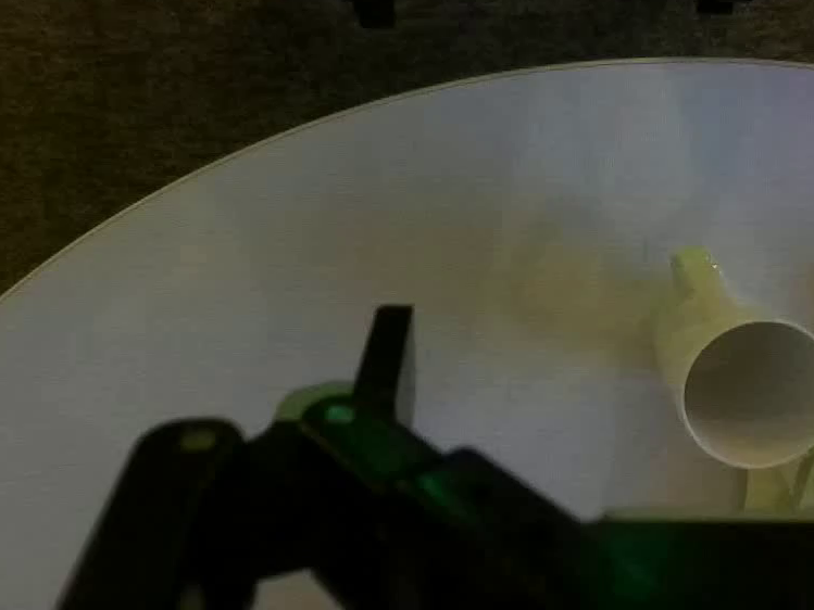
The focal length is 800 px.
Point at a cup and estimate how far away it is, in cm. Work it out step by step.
Location: (749, 372)
Edge pixels: (684, 423), (768, 318)
Span in the image = sqrt((768 - 684)^2 + (423 - 318)^2) = 134 px
True span ≈ 8.0 cm
Depth = focal length * true span / span in the image = 800 * 8.0 / 134 = 47.8 cm
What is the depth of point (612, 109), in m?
0.479
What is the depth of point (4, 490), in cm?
52.7
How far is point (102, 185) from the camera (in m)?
1.237
